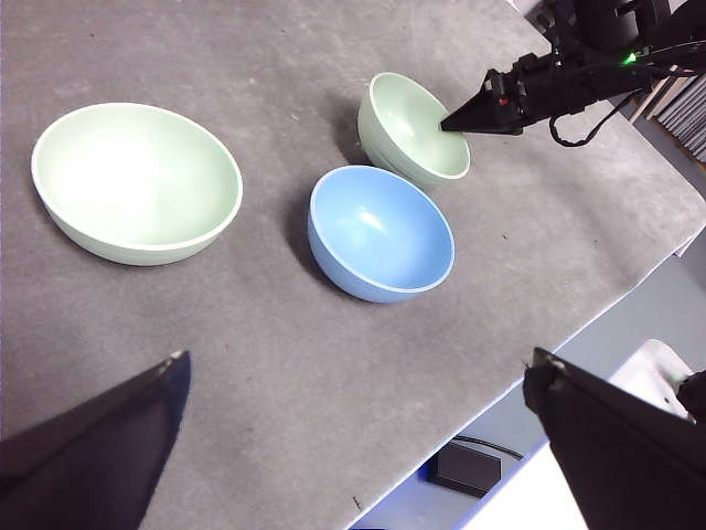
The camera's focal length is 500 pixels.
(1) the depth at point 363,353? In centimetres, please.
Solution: 41.7
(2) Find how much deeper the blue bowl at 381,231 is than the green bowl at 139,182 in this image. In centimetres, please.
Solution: 8.2
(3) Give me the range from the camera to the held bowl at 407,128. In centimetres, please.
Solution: 60.0
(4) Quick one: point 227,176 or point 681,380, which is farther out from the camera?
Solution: point 681,380
